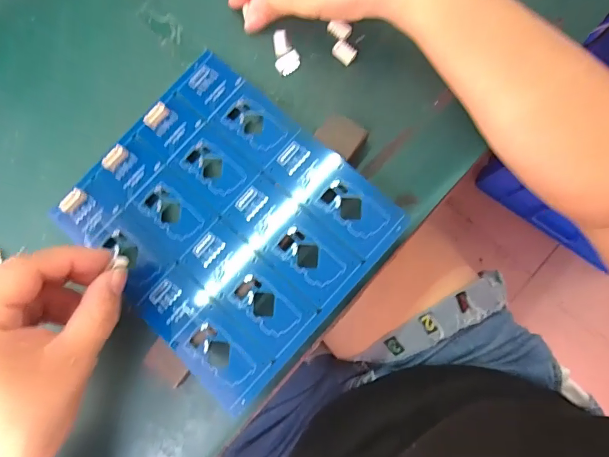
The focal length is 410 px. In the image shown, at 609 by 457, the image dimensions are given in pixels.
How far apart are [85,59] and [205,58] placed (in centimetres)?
9.4

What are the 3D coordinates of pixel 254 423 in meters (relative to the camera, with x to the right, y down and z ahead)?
(-0.048, 0.187, 0.399)

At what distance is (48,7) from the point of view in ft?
1.04

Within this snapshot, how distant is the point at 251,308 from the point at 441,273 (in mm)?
201

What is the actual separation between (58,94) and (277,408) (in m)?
0.33

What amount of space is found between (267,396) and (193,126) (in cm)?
18.9

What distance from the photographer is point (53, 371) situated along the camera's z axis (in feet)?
0.68

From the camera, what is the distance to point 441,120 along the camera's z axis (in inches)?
11.04

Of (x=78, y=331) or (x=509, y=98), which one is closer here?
(x=78, y=331)

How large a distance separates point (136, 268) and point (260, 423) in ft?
0.69

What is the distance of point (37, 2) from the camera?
316mm

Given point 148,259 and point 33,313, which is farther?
point 148,259

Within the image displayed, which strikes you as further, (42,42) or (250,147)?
(42,42)

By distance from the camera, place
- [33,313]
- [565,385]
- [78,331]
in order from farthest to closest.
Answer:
[565,385] > [33,313] > [78,331]

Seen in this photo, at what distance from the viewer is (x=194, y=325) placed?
0.26 metres

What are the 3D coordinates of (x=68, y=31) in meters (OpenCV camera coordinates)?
(-0.174, -0.146, 0.315)

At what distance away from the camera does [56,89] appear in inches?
12.60

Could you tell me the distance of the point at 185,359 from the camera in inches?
10.39

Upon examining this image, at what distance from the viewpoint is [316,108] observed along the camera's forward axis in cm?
29.4

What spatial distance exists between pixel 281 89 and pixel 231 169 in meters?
0.07

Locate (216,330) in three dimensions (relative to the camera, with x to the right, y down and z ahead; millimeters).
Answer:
(-55, 64, 261)

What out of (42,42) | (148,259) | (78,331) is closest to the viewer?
(78,331)

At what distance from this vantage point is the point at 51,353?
209 mm
